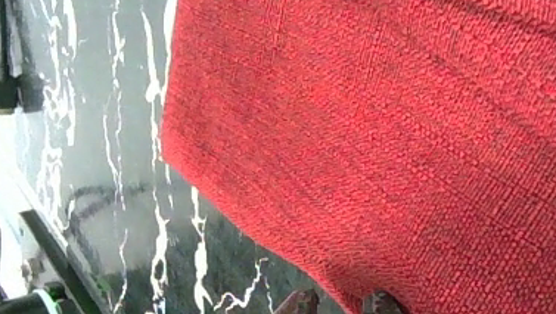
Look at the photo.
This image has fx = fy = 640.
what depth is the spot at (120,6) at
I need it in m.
0.264 metres from the camera.
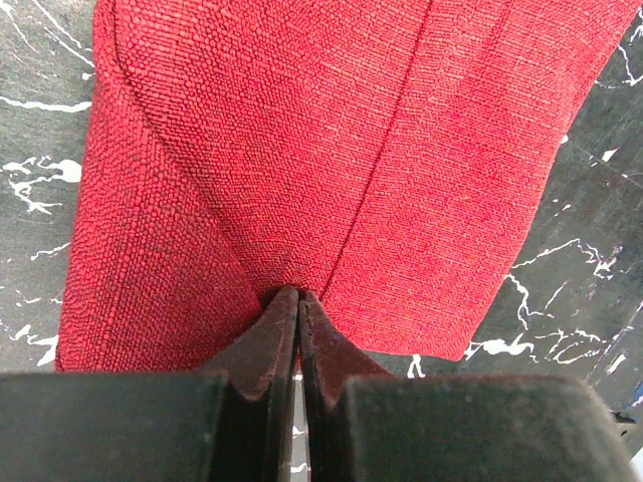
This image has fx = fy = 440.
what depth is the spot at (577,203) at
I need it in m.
0.189 metres from the camera.
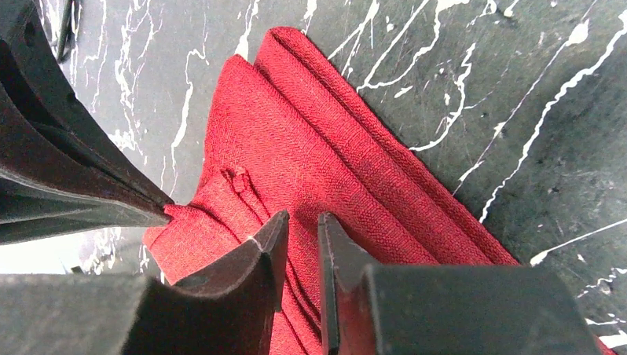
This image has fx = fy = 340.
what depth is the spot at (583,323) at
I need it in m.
0.031 metres from the camera.
